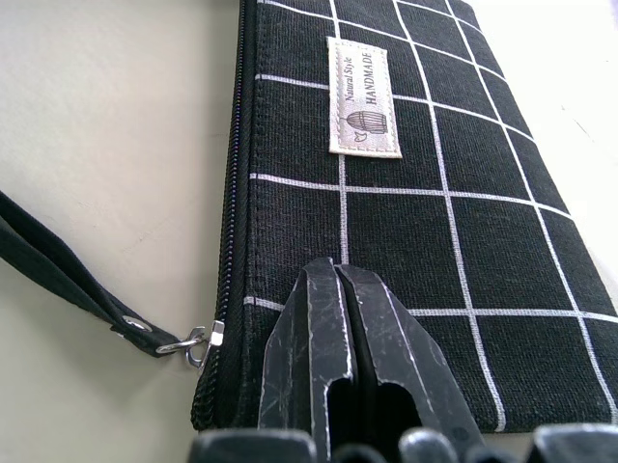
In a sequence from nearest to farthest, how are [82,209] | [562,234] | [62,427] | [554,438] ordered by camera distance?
[554,438]
[62,427]
[82,209]
[562,234]

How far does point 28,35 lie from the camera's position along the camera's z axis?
12.4 cm

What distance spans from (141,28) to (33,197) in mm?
77

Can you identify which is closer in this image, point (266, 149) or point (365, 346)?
point (365, 346)

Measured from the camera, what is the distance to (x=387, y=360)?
0.058 m

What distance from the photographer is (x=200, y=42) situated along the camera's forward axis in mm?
139

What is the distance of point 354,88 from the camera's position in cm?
13.4

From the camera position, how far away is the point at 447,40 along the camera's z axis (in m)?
0.174

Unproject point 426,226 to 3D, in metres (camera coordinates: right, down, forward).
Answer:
(0.037, -0.002, 0.115)

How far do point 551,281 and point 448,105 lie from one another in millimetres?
74

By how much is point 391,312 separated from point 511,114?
5.28 inches

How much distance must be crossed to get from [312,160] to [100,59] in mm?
81

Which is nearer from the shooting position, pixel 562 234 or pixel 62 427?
pixel 62 427

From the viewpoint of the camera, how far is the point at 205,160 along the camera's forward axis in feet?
0.378

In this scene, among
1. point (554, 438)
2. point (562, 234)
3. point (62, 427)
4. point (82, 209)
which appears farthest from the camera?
point (562, 234)

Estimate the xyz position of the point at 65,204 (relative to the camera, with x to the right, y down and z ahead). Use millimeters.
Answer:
(-63, -7, 99)

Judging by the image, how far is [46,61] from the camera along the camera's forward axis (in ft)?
0.397

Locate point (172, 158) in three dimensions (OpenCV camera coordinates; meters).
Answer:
(-0.040, -0.022, 0.114)

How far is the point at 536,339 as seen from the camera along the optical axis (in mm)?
105

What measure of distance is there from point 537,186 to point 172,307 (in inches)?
5.23

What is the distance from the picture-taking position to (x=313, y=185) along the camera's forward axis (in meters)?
0.112

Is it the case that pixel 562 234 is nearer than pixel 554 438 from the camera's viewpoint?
No

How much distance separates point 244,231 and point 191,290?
0.020 metres
